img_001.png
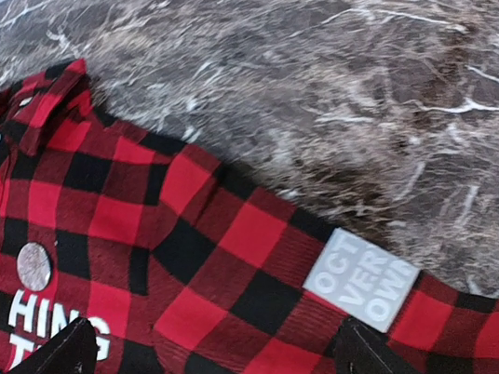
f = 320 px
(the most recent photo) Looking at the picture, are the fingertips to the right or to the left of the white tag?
left
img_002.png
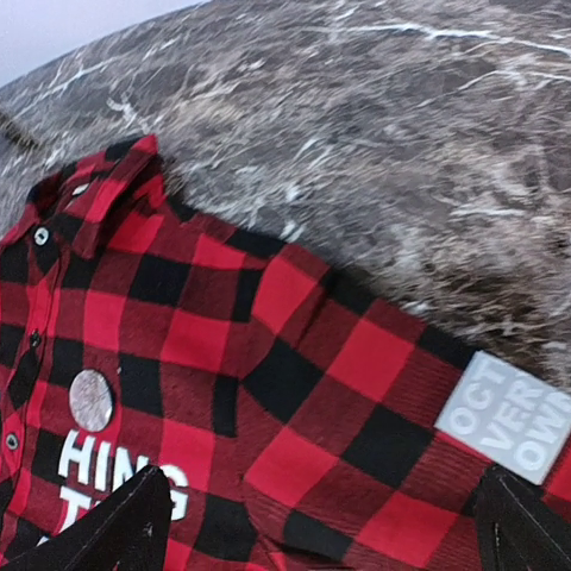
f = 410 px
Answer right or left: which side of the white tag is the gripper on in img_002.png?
left
